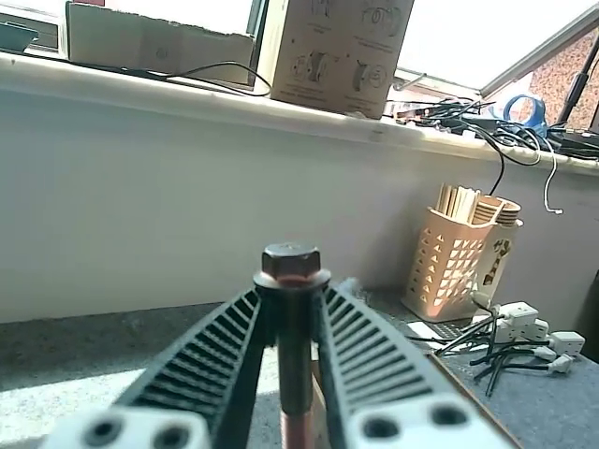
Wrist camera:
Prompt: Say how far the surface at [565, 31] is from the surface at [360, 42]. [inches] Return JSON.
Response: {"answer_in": 46.1}

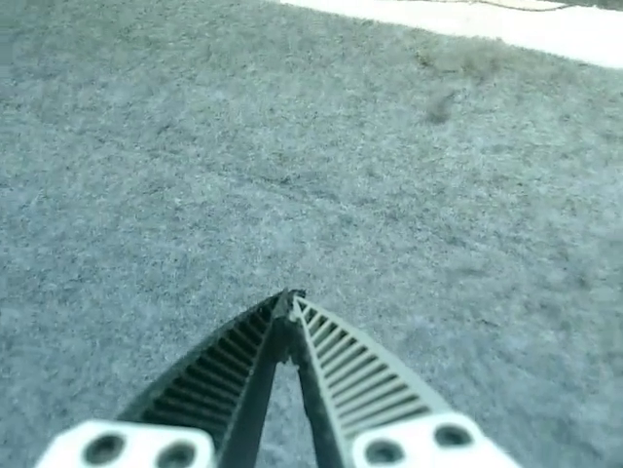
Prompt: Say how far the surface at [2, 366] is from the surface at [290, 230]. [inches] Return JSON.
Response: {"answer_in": 6.0}

